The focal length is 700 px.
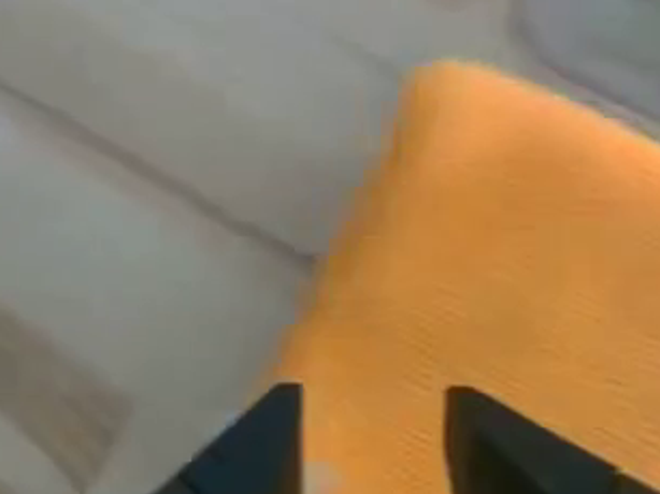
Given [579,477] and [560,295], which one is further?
[560,295]

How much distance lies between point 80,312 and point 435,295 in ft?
0.35

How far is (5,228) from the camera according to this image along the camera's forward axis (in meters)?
0.21

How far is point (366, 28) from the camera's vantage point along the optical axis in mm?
202

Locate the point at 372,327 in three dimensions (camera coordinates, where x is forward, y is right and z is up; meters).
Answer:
(0.161, 0.010, -0.019)

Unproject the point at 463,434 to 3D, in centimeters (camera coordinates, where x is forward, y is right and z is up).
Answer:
(9.7, 1.9, -2.7)

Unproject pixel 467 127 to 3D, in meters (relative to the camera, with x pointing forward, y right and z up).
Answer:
(0.159, 0.031, 0.026)

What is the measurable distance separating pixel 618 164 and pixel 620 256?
0.02 m

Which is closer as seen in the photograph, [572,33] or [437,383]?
[437,383]

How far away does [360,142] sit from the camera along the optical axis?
0.20 metres

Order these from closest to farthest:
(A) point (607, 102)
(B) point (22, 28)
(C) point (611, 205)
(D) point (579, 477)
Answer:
(D) point (579, 477)
(C) point (611, 205)
(A) point (607, 102)
(B) point (22, 28)

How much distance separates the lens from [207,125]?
204mm

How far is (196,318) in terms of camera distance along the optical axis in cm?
19.8

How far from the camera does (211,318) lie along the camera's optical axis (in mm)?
197

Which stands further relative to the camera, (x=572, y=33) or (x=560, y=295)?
(x=572, y=33)

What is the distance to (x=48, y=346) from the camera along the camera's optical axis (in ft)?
0.66

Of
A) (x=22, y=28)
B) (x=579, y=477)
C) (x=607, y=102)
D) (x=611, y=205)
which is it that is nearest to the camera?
(x=579, y=477)

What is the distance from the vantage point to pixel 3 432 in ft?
0.66

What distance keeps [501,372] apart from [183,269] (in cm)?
9.4

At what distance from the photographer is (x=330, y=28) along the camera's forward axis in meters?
0.20

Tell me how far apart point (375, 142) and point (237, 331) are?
0.07 meters

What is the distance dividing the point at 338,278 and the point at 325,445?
0.04 meters
